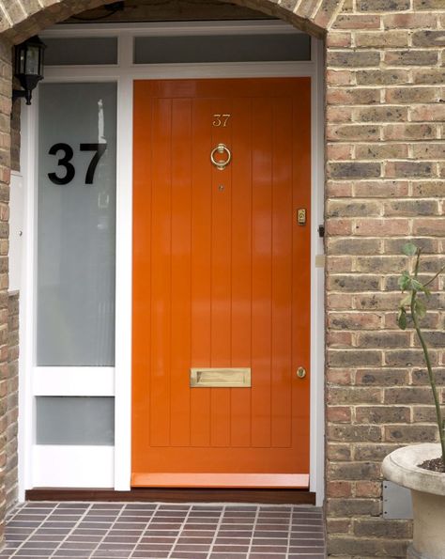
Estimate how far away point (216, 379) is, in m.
5.84
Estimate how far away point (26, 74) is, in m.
5.43
